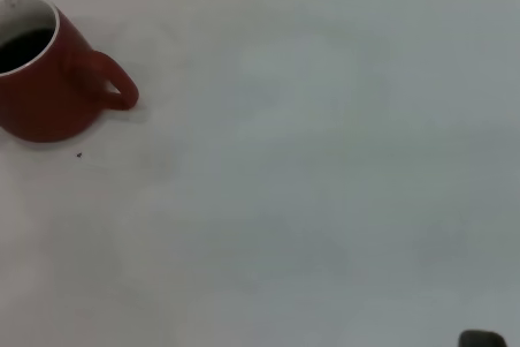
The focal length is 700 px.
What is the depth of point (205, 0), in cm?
64.0
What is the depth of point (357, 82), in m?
0.59
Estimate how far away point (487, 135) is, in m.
0.56
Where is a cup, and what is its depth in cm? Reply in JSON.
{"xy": [46, 82], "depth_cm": 51.0}
